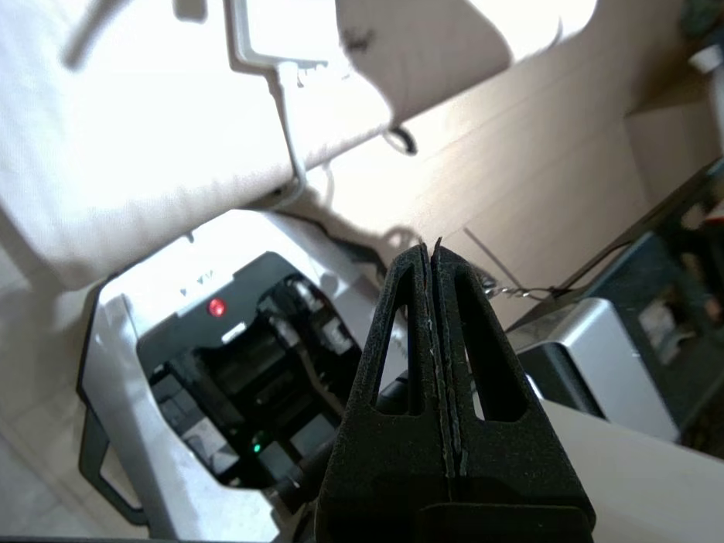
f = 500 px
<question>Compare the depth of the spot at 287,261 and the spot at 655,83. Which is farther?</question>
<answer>The spot at 655,83.</answer>
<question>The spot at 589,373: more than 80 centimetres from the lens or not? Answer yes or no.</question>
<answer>No.</answer>
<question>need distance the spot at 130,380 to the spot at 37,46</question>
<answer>Around 48.5 centimetres.</answer>
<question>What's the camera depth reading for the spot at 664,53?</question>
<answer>Around 146.2 centimetres.</answer>
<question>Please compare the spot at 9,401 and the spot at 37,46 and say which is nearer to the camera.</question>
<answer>The spot at 37,46.</answer>
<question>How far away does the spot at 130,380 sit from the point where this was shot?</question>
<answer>Around 65.9 centimetres.</answer>
